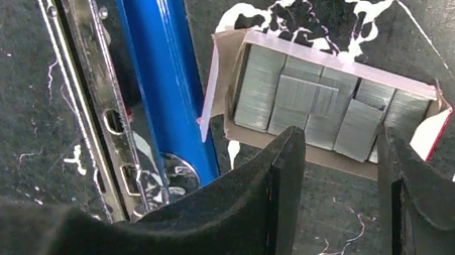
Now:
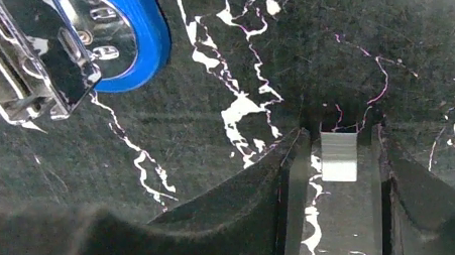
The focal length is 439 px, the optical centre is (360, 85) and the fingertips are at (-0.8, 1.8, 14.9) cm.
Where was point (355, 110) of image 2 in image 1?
[338, 243]
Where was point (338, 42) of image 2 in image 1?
[334, 202]
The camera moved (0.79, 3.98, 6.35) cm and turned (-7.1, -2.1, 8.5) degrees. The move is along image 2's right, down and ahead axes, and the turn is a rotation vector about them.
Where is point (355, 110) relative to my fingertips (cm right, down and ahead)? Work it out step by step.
Same point in image 1: (338, 243)
Lens distortion: small
With the camera's turn undone = (338, 243) rotated by (7.1, 2.1, -8.5) degrees = (373, 184)
Parallax in y = 184 - 110 = 74 px
Pixels from centre = 184 - 85 = 99 px
Depth = (focal length * move down - pixels from centre * move ahead) / parallax = (439 * 3.98 - 99 * 6.35) / 74 = (1747.22 - 628.65) / 74 = 1118.57 / 74 = 15.1 cm
Right of the camera = (x - centre x) * depth / focal length = (355 - 360) * 15.1 / 439 = -0.2 cm
Down from the camera = (y - centre y) * depth / focal length = (110 - 85) * 15.1 / 439 = 0.9 cm
From the fingertips = (right, down, depth) - fingertips = (-0.2, 0.9, 15.1) - (-0.8, 1.8, 14.9) = (0.6, -0.9, 0.2) cm
Between the fingers? maybe
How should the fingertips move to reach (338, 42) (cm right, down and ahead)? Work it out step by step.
Same point in image 1: (334, 202)
Lens distortion: small
With the camera's turn undone = (334, 202) rotated by (7.1, 2.1, -8.5) degrees = (364, 147)
Parallax in y = 147 - 42 = 105 px
Pixels from centre = 147 - 85 = 62 px
Depth = (focal length * move down - pixels from centre * move ahead) / parallax = (439 * 3.98 - 62 * 6.35) / 105 = (1747.22 - 393.7) / 105 = 1353.52 / 105 = 12.9 cm
Right of the camera = (x - centre x) * depth / focal length = (338 - 360) * 12.9 / 439 = -0.6 cm
Down from the camera = (y - centre y) * depth / focal length = (42 - 85) * 12.9 / 439 = -1.3 cm
From the fingertips = (right, down, depth) - fingertips = (-0.6, -1.3, 12.9) - (-0.8, 1.8, 14.9) = (0.2, -3.1, -2.0) cm
Between the fingers? no
